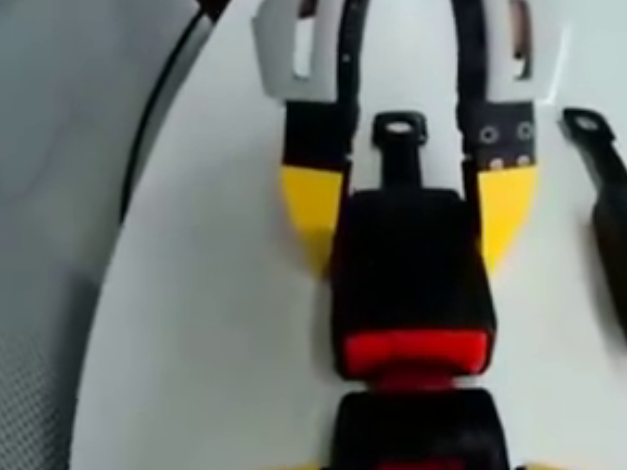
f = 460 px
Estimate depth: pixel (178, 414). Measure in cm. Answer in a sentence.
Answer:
Pixel (178, 414) is at a depth of 15.1 centimetres.
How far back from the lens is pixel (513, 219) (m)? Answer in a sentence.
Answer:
The range from the camera to pixel (513, 219) is 0.150 metres.
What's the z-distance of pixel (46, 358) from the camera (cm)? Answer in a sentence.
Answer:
The distance from the camera to pixel (46, 358) is 17.7 centimetres.
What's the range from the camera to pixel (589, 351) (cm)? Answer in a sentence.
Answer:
Relative to the camera, pixel (589, 351) sits at a depth of 14.1 centimetres.
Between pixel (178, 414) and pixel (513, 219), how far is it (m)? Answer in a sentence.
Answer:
The Euclidean distance from pixel (513, 219) to pixel (178, 414) measures 0.138 metres.
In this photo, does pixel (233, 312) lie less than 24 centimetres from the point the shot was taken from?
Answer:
Yes
